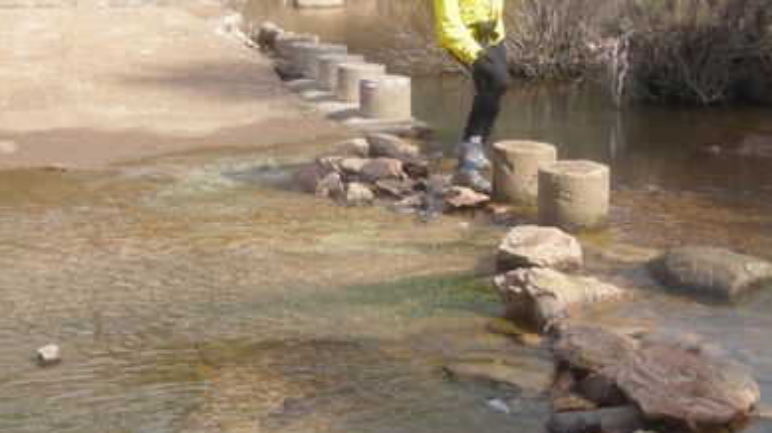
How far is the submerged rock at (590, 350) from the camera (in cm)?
673.8
